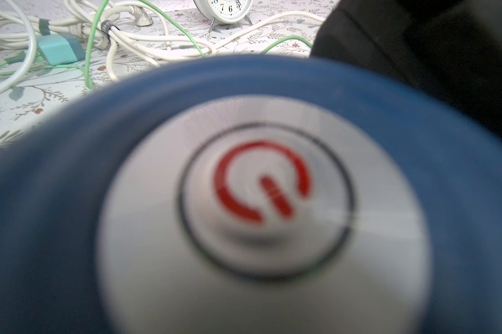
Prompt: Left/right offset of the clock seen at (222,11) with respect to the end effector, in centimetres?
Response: 6.1 cm left, roughly.

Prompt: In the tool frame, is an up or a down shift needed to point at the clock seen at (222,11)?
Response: It's up in the gripper's frame.

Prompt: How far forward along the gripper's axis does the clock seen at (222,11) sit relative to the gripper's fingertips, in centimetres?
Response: Still 35.8 cm.

